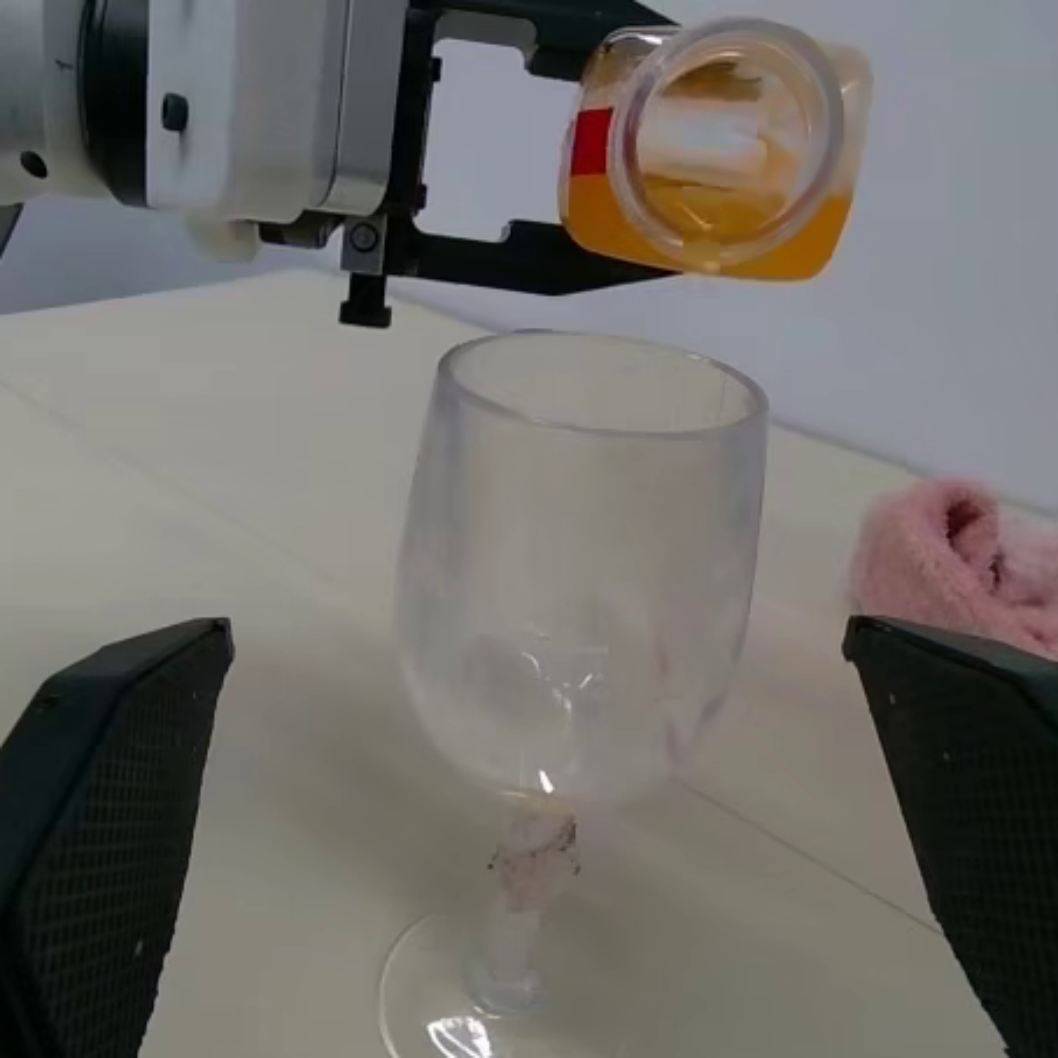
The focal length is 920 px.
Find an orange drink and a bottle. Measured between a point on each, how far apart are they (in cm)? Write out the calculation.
Orange drink: pixel (718, 238), depth ≈ 16.9 cm
Bottle: pixel (714, 154), depth ≈ 16.4 cm
Difference across the image ≈ 1.4 cm
Depth difference = 16.9 - 16.4 = 0.5 cm
Distance = √(difference across the image² + depth difference²) = √(1.4² + 0.5²) = 1.5 cm
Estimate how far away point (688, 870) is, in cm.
29.4
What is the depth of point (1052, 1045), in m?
0.069
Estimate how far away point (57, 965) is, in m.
0.061
